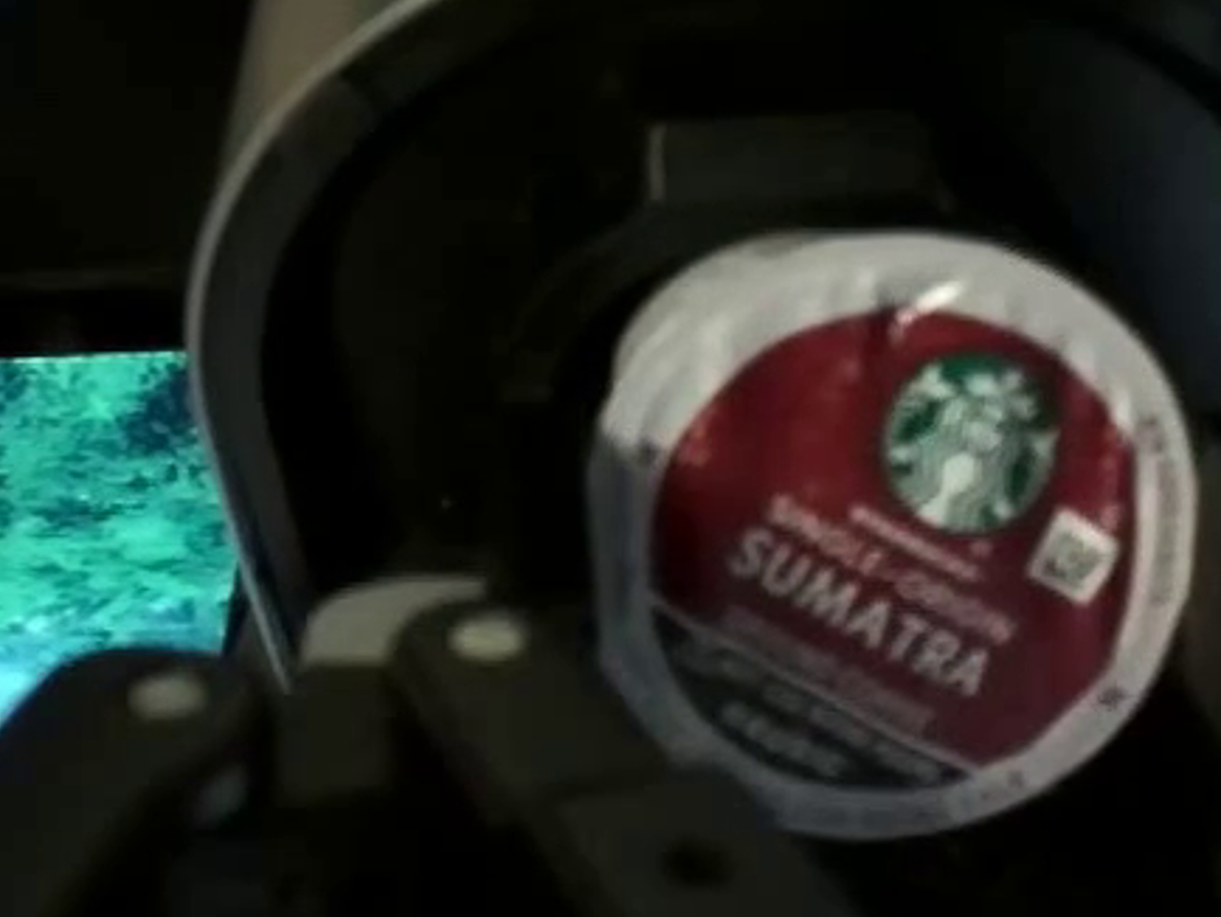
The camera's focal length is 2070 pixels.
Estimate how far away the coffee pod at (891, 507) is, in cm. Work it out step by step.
Physical size: about 4.6 cm
Endpoints: (891, 232), (891, 836)
Size in pixels = 836 - 232 = 604 px
Depth = focal length * physical size / size in pixels = 2070 * 4.6 / 604 = 15.8 cm
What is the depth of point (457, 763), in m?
0.113
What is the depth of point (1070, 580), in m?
0.151
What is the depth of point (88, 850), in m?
0.102
